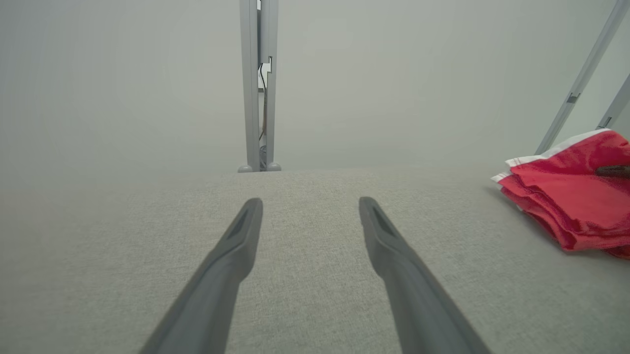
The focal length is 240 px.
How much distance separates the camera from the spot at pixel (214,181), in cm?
32.9
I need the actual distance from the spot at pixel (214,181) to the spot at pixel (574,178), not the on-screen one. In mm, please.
468
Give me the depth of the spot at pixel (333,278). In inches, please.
7.7
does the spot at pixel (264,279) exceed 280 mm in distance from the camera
no
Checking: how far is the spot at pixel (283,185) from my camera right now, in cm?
32.8
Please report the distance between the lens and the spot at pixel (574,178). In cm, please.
29.1
